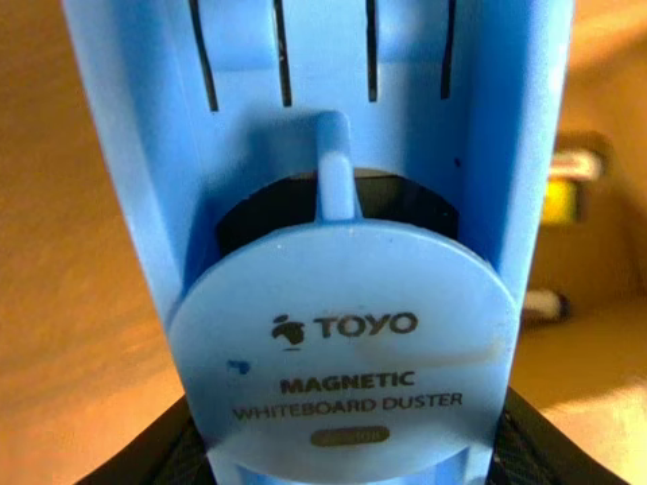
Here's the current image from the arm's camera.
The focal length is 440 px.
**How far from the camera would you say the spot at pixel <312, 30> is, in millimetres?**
I'd estimate 63 mm.

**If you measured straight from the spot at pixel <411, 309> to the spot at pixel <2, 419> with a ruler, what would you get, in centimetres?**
Best guess: 33.5 cm.

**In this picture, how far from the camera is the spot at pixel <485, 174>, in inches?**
About 2.5 in from the camera.

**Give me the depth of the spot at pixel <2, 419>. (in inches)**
11.5 in, roughly.

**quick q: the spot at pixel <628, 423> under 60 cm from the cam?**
Yes.

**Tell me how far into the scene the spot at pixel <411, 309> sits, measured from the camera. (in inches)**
2.4 in or so.

